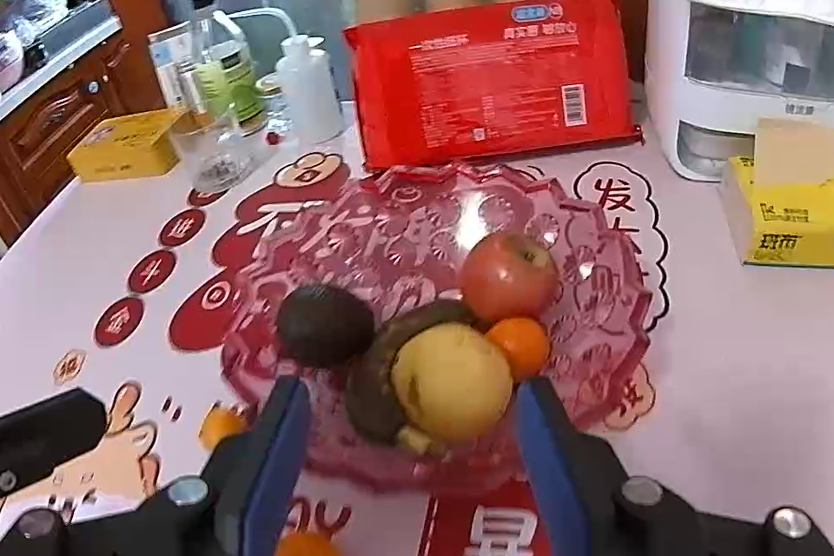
What gripper opening do I need for the dark avocado at pixel <325, 325>? (in m) Leave out the unit.
0.06
How far is it from the pink plate at pixel <393, 238> over to the dark avocado at pixel <325, 325>? (in m) Leave out the unit.
0.13
Looking at this photo, what's the depth of the dark avocado at pixel <325, 325>? (in m) Leave out the unit.
0.32
